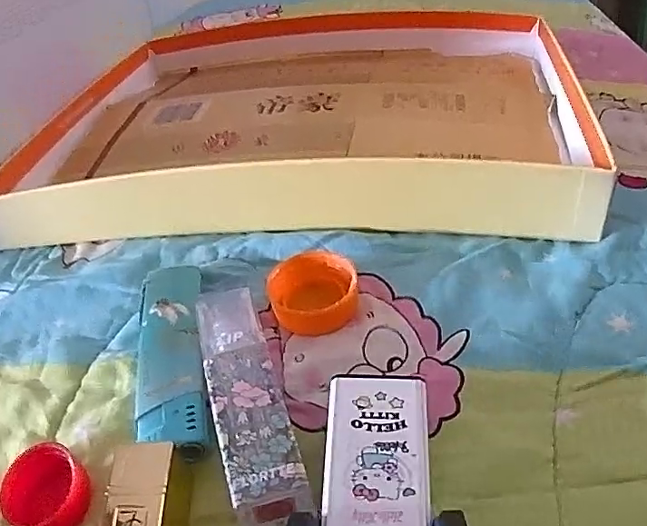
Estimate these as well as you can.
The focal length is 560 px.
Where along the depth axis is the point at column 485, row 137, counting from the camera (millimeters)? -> Roughly 272 mm.
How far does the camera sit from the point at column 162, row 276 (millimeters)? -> Approximately 209 mm.
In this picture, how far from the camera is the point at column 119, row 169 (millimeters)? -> Close to 302 mm.
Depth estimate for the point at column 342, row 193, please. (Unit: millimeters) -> 216 mm from the camera.
